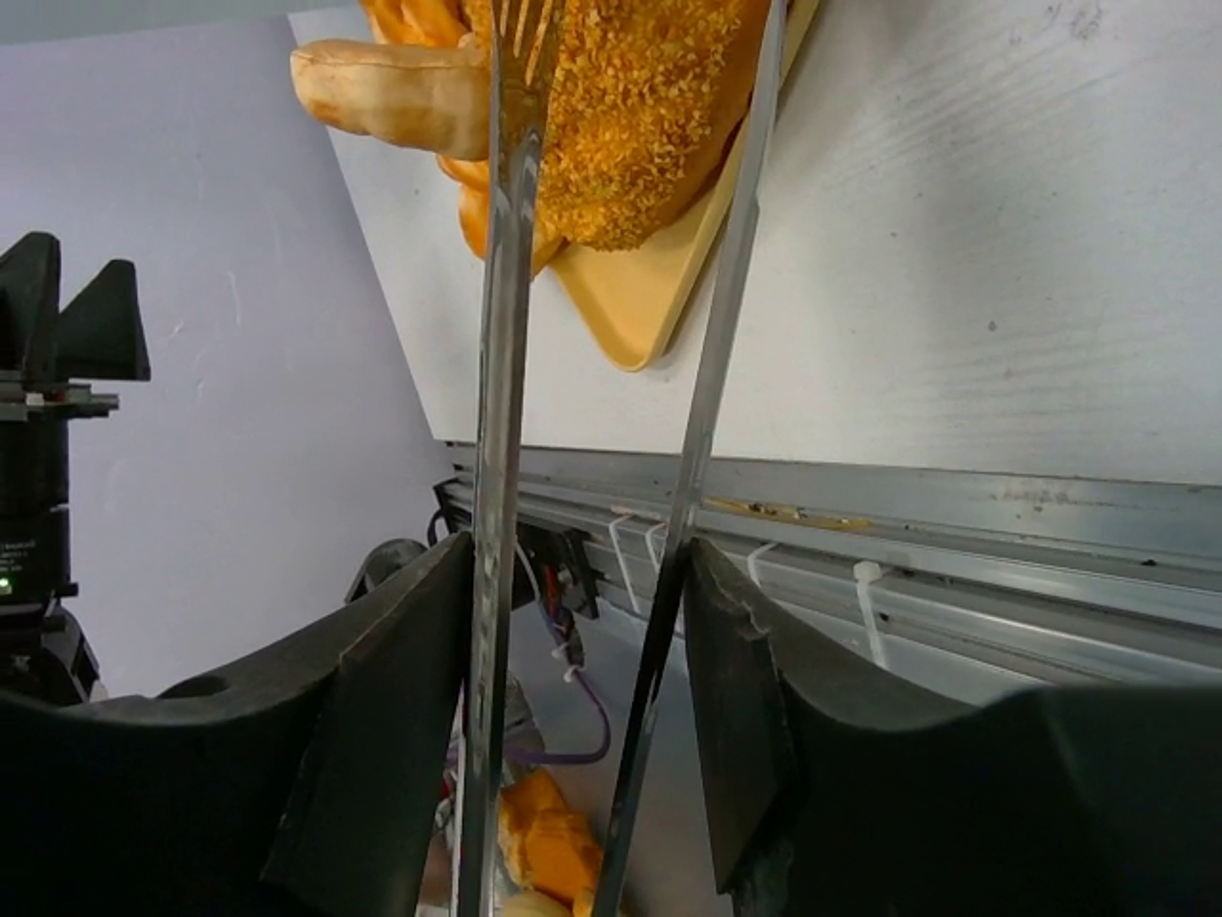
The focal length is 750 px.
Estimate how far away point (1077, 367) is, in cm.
17.5
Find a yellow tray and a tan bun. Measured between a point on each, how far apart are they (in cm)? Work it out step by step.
Yellow tray: pixel (631, 295), depth ≈ 34.4 cm
Tan bun: pixel (396, 94), depth ≈ 26.9 cm
Difference across the image ≈ 10.3 cm
Depth difference = 34.4 − 26.9 = 7.5 cm
Straight-line distance = √(difference across the image² + depth difference²) = √(10.3² + 7.5²) = 12.7 cm
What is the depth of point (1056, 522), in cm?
20.4
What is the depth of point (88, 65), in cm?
72.9
